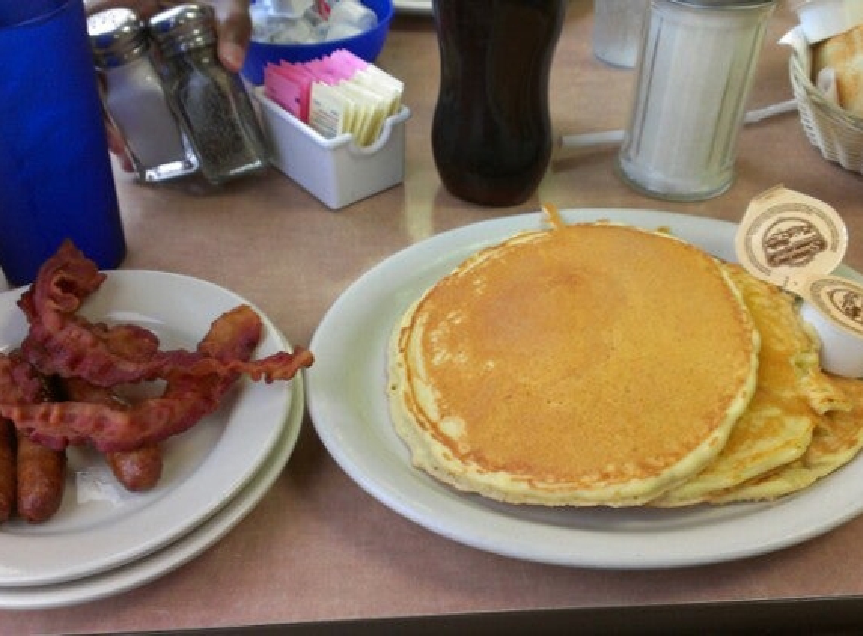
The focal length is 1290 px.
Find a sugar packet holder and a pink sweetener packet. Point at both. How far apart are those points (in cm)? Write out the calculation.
Sugar packet holder: pixel (335, 155), depth: about 72.5 cm
Pink sweetener packet: pixel (282, 89), depth: about 73.8 cm
Offset across the image: about 5.0 cm
Depth offset = 73.8 - 72.5 = 1.3 cm
Distance = sqrt(offset across the image^2 + depth offset^2) = sqrt(5.0^2 + 1.3^2) = 5.2 cm
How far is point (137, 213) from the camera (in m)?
0.753
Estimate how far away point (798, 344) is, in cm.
60.7
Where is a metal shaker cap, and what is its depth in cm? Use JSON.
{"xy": [116, 36], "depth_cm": 68.5}
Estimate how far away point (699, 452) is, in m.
0.553
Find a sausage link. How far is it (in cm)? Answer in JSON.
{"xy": [121, 461], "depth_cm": 56.6}
